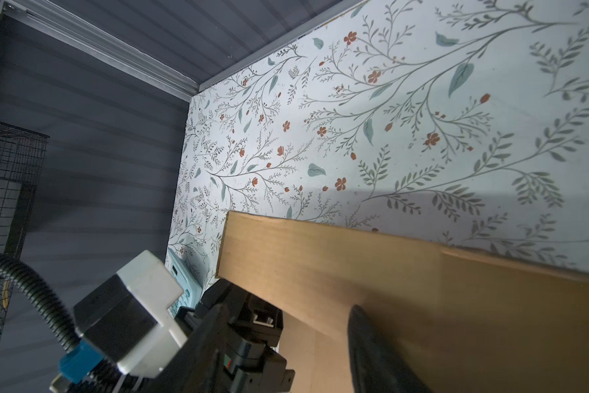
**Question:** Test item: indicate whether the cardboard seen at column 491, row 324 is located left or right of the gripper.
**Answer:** right

